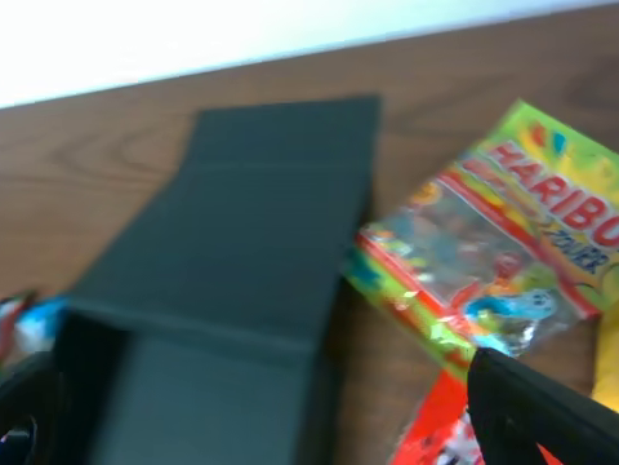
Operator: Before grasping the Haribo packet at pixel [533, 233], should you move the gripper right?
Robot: Yes.
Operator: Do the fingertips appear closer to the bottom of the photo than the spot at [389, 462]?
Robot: No.
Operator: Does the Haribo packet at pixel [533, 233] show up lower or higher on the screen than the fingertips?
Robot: Higher.
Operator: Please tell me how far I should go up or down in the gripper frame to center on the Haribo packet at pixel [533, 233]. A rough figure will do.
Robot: 41 mm down.
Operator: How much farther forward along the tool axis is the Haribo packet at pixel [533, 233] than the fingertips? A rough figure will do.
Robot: 172 mm.
